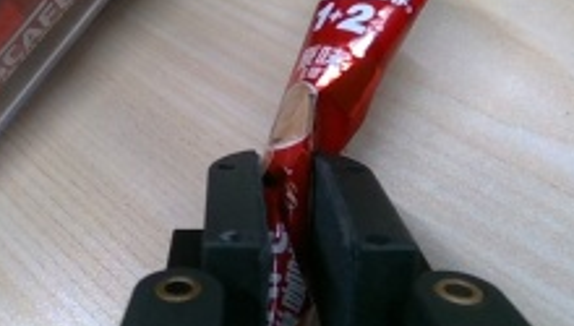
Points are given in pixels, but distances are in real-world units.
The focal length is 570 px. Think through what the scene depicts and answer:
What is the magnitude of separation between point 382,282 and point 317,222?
20 millimetres

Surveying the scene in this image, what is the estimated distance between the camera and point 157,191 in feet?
0.403

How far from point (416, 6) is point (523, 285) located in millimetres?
58

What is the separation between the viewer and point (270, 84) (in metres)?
0.133

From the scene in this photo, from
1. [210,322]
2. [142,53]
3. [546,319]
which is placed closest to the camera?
[210,322]

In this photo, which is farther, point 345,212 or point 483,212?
point 483,212

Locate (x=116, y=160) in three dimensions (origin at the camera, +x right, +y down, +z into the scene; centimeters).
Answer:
(-3.9, -0.1, 12.6)

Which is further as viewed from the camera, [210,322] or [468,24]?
[468,24]

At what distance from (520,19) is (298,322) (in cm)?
9.4

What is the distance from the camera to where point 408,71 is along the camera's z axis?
134 millimetres

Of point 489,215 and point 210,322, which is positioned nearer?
point 210,322

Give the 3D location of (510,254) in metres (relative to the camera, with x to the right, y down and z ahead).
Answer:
(0.044, 0.018, 0.117)

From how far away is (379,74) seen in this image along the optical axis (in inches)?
3.84

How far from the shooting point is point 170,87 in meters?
0.133

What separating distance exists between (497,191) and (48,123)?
10.1cm

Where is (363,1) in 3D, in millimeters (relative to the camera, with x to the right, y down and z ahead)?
(13, -28, 98)

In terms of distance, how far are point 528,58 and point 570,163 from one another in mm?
26

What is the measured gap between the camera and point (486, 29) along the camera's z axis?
0.138m

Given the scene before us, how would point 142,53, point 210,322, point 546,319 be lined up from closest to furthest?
point 210,322 → point 546,319 → point 142,53

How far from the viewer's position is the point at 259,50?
5.38 inches

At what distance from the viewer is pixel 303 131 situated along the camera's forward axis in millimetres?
93

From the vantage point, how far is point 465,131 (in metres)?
0.128

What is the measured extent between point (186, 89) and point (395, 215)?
71 mm
